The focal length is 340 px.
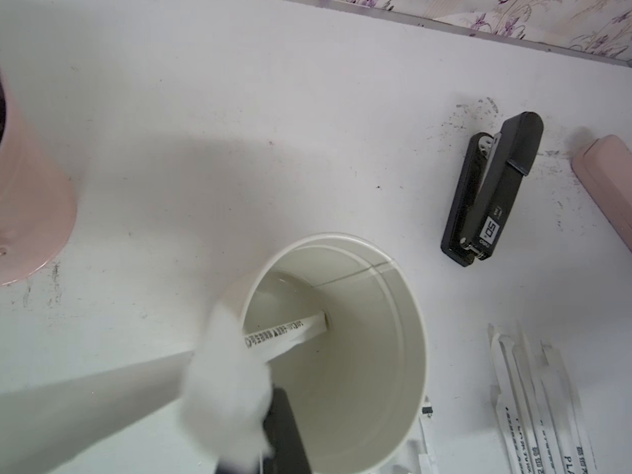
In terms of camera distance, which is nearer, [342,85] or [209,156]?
[209,156]

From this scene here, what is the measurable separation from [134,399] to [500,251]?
0.354 metres

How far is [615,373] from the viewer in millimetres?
399

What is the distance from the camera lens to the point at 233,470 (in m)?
0.068

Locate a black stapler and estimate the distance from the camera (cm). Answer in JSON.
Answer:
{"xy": [490, 187], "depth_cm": 33.4}

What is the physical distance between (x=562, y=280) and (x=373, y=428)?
32.9cm

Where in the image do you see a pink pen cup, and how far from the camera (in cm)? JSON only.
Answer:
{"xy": [23, 201], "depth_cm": 14.1}

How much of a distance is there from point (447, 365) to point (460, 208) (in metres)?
0.137

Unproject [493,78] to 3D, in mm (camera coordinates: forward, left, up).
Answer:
(447, -218, 187)

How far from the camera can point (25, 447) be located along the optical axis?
0.600ft

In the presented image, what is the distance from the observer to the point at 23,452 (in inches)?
7.17

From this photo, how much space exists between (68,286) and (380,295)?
0.648 ft

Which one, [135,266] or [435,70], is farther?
[435,70]

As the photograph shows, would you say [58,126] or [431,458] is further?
[431,458]

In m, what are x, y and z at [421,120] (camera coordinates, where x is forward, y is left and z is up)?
(0.377, -0.110, 0.119)

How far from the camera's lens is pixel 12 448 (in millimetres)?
180

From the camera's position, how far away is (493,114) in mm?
429

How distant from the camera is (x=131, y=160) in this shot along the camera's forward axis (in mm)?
240

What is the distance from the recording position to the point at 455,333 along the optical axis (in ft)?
1.078
